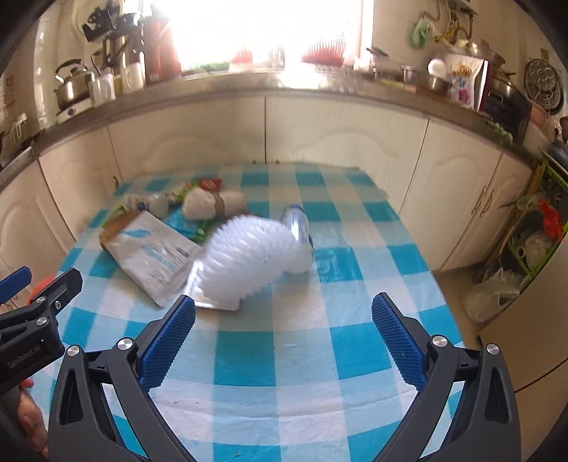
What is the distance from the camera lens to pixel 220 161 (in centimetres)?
47.2

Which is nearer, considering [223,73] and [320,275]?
[320,275]

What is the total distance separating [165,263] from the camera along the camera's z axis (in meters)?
0.235

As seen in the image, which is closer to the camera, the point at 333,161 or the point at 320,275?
the point at 320,275

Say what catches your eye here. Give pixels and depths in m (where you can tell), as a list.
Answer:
- blue-checked tablecloth (284, 358): 0.174 m
- white foam net sleeve (248, 252)

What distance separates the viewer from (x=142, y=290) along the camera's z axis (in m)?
0.216

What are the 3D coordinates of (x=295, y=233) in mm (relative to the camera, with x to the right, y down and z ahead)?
(12, -2, 243)

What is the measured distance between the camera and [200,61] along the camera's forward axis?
667mm

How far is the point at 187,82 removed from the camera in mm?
321

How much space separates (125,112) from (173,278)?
0.429m

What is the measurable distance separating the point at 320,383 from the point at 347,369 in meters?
0.028

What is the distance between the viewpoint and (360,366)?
0.546 ft

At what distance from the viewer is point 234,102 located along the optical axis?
0.383 metres

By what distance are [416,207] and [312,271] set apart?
1.708 feet

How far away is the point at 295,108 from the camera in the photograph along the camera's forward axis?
1.315ft

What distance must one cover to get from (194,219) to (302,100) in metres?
0.320

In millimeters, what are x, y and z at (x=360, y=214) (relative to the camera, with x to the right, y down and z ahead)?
(124, -36, 348)

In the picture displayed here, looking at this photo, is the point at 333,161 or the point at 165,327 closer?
the point at 165,327
